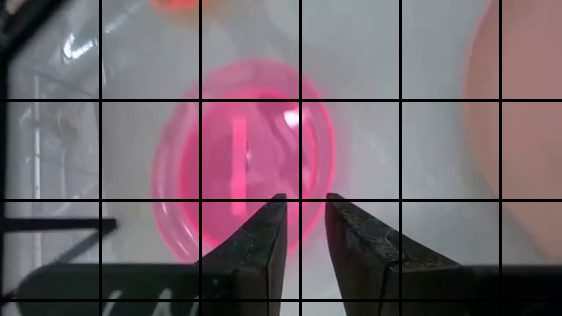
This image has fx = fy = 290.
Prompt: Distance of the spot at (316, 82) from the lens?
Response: 19.9cm.

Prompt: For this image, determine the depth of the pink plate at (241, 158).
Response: 21.3cm.

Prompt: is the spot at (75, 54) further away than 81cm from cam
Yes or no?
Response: No.

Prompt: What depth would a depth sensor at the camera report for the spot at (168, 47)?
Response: 28.7cm.

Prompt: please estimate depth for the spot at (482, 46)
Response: 15.6cm.

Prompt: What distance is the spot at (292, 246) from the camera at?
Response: 18.0cm.

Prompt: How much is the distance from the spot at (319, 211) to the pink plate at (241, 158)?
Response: 7.2cm.

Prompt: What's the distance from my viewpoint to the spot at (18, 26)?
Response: 45.5cm.

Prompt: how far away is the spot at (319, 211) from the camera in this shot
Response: 17.7cm.

